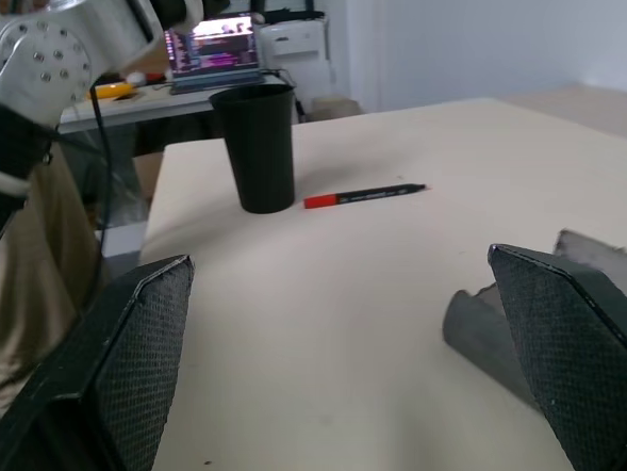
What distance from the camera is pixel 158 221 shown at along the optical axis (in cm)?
42.9

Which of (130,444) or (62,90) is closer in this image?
(130,444)

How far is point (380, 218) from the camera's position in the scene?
391 millimetres

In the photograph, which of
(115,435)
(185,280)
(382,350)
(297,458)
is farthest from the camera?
(382,350)

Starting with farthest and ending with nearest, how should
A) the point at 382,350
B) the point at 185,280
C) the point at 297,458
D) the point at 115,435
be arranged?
the point at 382,350 > the point at 297,458 > the point at 185,280 > the point at 115,435

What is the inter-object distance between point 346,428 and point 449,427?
4.8cm

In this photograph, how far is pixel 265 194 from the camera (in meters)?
0.41

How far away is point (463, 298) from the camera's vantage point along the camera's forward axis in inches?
8.91

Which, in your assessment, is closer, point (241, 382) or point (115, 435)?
point (115, 435)

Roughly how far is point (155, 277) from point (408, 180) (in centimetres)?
40.8

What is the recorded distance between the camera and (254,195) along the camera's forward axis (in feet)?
1.35

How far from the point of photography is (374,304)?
0.28m

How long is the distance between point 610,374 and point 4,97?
12.60 inches

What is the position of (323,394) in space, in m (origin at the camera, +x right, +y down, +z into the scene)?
(0.005, 0.084, 0.220)

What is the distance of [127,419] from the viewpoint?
6.2 centimetres

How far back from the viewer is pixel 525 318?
8.7 cm

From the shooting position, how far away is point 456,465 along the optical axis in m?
0.18

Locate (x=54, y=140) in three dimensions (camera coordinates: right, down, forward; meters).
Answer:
(-0.181, -0.067, 0.284)

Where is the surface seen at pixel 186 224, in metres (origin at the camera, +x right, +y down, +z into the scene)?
(-0.127, -0.011, 0.416)

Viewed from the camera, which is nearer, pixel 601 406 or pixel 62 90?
pixel 601 406

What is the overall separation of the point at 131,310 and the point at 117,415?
0.02 meters

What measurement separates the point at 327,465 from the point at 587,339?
0.495ft

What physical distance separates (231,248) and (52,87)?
17.7 centimetres
